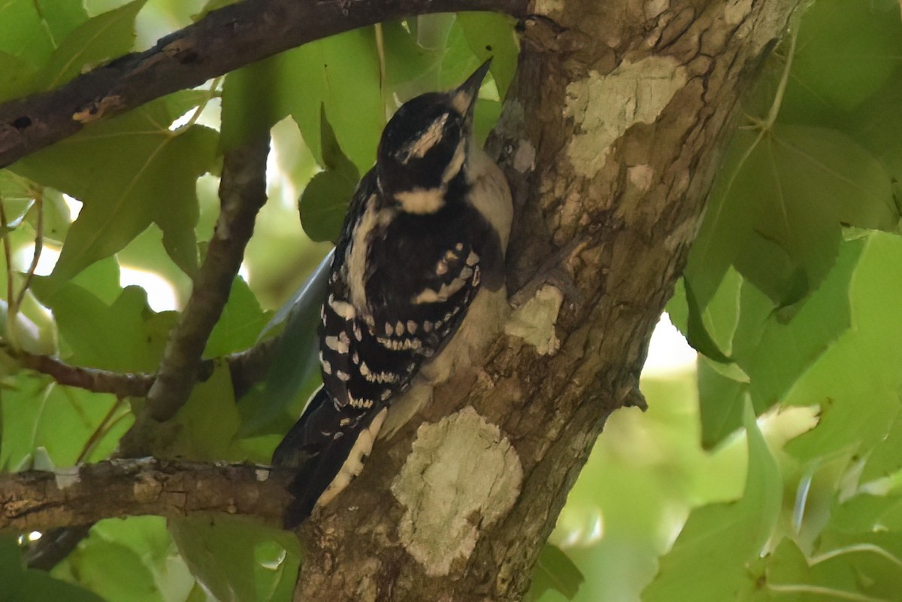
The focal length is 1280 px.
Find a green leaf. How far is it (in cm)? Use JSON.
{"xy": [788, 209], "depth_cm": 42.0}
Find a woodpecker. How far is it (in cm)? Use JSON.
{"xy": [398, 284], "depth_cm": 41.6}
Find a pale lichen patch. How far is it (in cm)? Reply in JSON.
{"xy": [455, 487], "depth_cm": 38.4}
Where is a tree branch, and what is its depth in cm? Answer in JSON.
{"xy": [206, 292], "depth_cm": 44.0}
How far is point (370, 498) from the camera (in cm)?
39.0
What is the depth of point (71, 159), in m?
0.407
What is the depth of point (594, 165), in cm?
37.7
